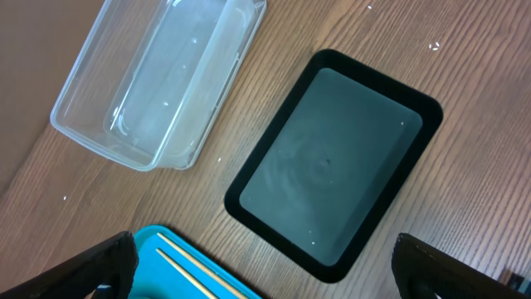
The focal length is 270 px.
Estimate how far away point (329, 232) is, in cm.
37.4
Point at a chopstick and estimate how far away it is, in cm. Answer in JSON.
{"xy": [168, 241], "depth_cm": 41.6}
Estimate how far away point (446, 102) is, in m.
0.367
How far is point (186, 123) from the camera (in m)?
0.374
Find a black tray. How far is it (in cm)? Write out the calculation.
Position in the image: (362, 124)
Opposite edges: (276, 248), (386, 76)
Size in pixels = sqrt((386 - 276)**2 + (248 - 76)**2) = 204 px
Physical size ~ 28.0 cm
Depth = focal length * physical size / size in pixels = 270 * 28.0 / 204 = 37.1 cm
